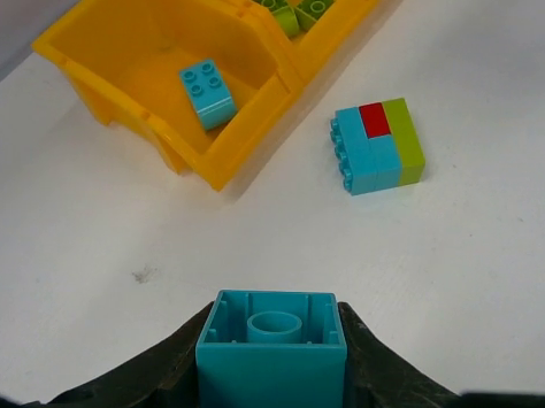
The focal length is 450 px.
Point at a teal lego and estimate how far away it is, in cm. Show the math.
Location: (270, 355)
Endpoints: (195, 357), (346, 359)
Size in the image = √((346 − 195)² + (359 − 357)²) = 151 px
Physical size ≈ 3.3 cm
Distance from the camera = focal length × physical size ÷ size in the image = 450 × 3.3 ÷ 151 = 9.8 cm
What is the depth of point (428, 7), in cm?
43.5
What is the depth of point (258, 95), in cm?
35.7
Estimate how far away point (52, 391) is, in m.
0.33
